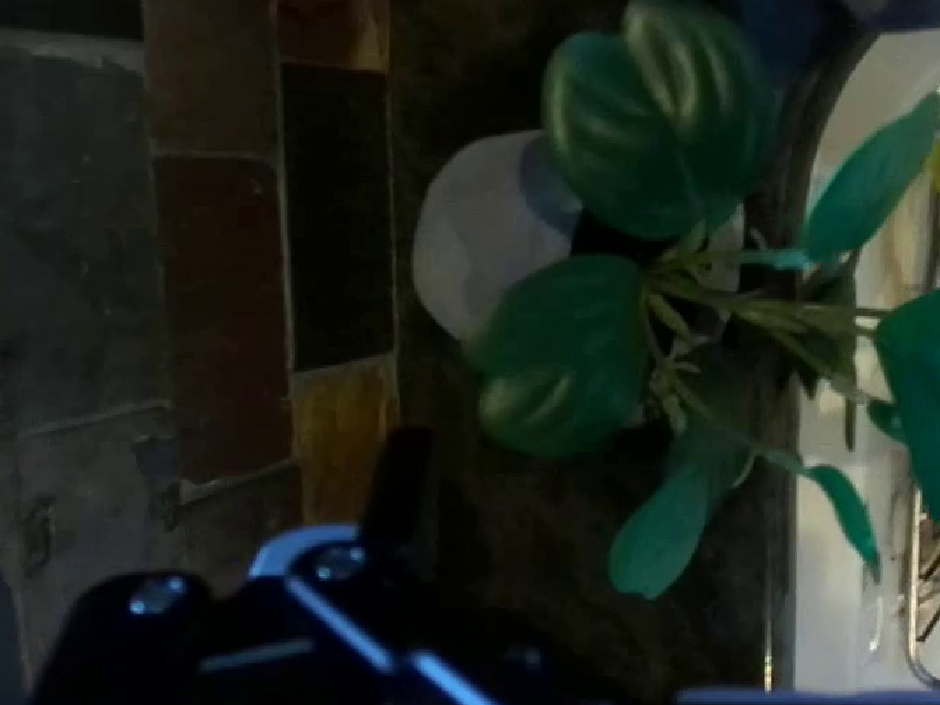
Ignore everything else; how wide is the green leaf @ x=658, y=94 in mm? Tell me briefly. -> About 48 mm, judging by the image.
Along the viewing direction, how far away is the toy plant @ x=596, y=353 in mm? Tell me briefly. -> 237 mm or so.
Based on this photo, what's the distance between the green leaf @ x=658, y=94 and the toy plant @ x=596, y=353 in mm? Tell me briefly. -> Close to 60 mm.
